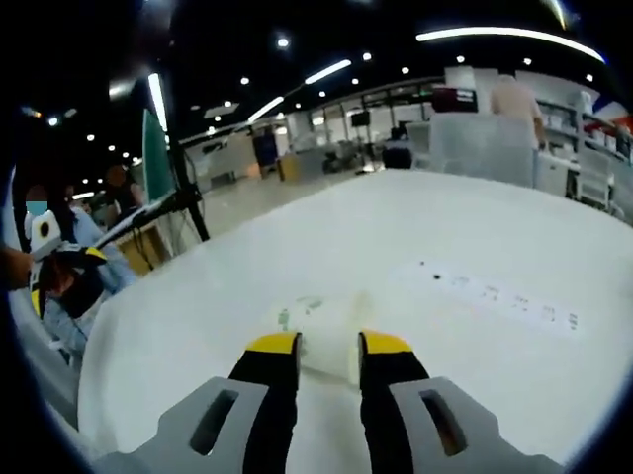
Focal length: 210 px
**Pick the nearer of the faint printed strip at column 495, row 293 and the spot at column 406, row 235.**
The faint printed strip at column 495, row 293

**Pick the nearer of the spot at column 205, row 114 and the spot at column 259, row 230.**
The spot at column 259, row 230

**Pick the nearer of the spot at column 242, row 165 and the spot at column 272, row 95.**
The spot at column 272, row 95

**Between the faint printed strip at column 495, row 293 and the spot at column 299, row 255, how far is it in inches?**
11.6 inches

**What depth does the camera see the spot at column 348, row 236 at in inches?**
14.8 inches

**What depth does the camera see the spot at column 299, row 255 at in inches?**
13.7 inches

